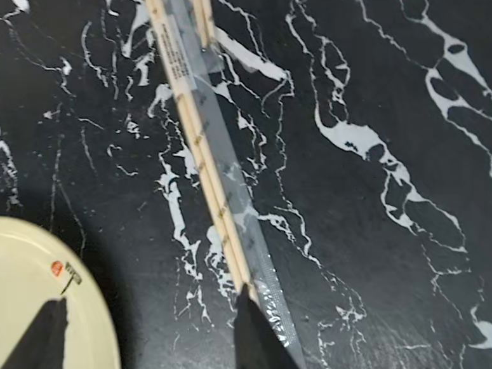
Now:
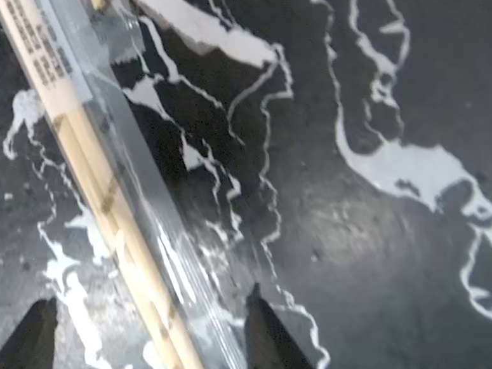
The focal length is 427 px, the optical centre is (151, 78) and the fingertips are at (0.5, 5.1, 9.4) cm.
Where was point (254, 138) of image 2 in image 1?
[274, 115]
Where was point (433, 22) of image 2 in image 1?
[361, 65]
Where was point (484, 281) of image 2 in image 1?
[393, 201]
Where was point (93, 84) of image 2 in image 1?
[197, 82]
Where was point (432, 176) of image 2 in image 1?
[363, 140]
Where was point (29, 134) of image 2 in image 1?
[162, 105]
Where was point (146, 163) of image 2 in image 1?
[220, 123]
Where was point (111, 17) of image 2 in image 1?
[210, 52]
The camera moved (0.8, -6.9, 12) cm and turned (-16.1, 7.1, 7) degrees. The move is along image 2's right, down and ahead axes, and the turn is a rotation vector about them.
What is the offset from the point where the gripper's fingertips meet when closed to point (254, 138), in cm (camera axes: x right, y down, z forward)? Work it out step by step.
Same point in image 1: (274, 115)
Lens distortion: small
Corrected for the turn = (274, 115) rotated by (16.1, -7.1, -7) degrees = (216, -17)
Shift in y = -17 - 138 = -155 px
Pixels from centre = -17 - 78 = -95 px
Depth = (focal length * move down - pixels from centre * move ahead) / shift = (427 * (-6.9) - (-95) * 12) / (-155) = (-2946.3 - (-1140)) / (-155) = -1806.3 / (-155) = 11.7 cm
Right of the camera = (x - centre x) * depth / focal length = (254 - 151) * 11.7 / 427 = 2.8 cm
Down from the camera = (y - centre y) * depth / focal length = (138 - 78) * 11.7 / 427 = 1.6 cm
Offset = (right, down, depth) - fingertips = (2.8, 1.6, 11.7) - (0.5, 5.1, 9.4) = (2.3, -3.5, 2.3) cm
Between the fingers? no
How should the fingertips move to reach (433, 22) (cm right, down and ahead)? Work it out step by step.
Same point in image 1: (361, 65)
Lens distortion: small
Corrected for the turn = (361, 65) rotated by (16.1, -7.1, -7) degrees = (298, -78)
Shift in x = 298 - 433 = -135 px
Pixels from centre = 298 - 151 = 147 px
Depth = (focal length * move right - pixels from centre * move ahead) / shift = (427 * 0.8 - 147 * 12) / (-135) = (341.6 - 1764) / (-135) = -1422.4 / (-135) = 10.5 cm
Right of the camera = (x - centre x) * depth / focal length = (433 - 151) * 10.5 / 427 = 6.9 cm
Down from the camera = (y - centre y) * depth / focal length = (22 - 78) * 10.5 / 427 = -1.4 cm
Offset = (right, down, depth) - fingertips = (6.9, -1.4, 10.5) - (0.5, 5.1, 9.4) = (6.4, -6.5, 1.1) cm
Between the fingers? no
